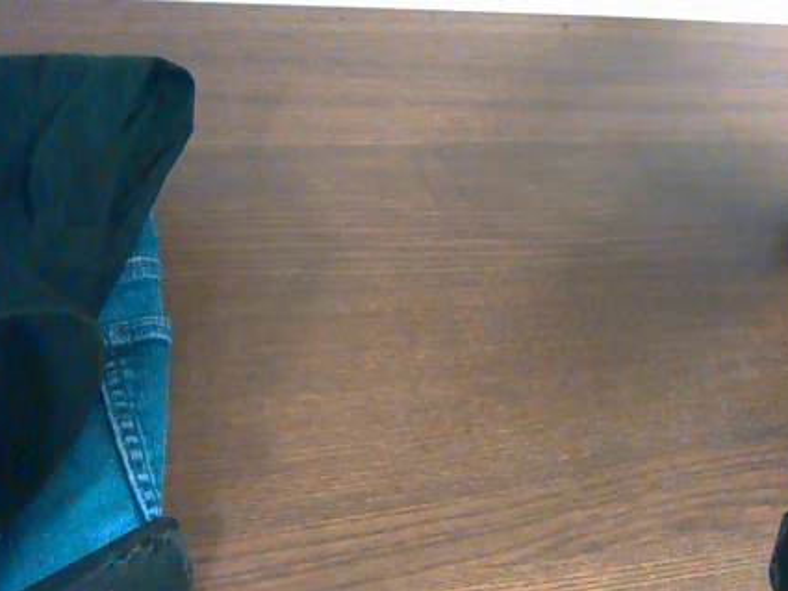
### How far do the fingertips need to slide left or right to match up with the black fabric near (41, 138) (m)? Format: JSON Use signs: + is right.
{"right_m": -0.20}

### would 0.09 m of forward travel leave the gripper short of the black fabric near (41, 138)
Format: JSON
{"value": true}

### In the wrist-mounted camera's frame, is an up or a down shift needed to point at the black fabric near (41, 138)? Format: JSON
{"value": "up"}

